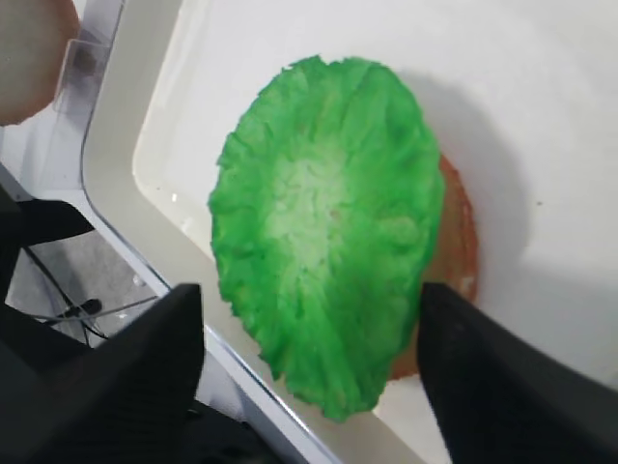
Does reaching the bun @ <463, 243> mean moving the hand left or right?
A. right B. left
A

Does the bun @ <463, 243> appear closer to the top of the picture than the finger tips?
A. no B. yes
B

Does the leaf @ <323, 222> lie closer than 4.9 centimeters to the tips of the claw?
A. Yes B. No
A

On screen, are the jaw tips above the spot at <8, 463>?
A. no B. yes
B

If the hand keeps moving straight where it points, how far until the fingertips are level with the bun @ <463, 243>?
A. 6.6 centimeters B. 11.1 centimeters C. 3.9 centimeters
C

